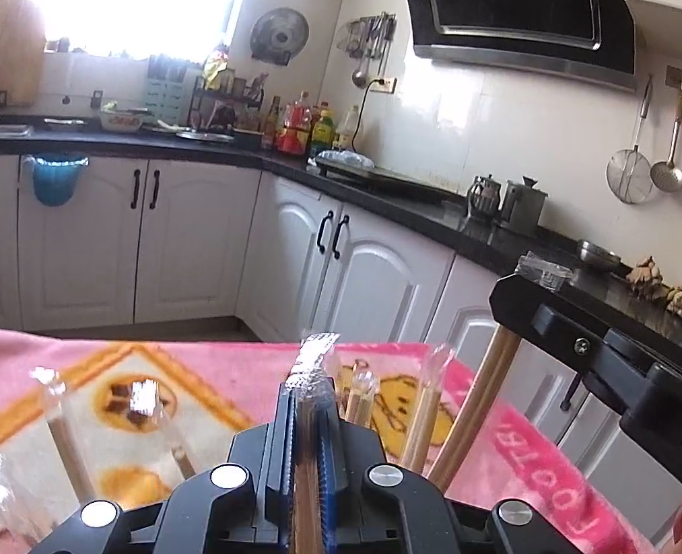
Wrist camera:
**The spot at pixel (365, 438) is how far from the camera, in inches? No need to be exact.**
4

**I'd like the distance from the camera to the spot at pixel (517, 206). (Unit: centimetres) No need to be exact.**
114

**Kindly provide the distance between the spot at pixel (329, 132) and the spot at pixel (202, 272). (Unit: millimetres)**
843

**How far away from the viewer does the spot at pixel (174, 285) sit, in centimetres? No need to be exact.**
138

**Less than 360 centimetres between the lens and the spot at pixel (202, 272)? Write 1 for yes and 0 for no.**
1

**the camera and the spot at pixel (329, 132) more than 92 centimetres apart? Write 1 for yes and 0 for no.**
1

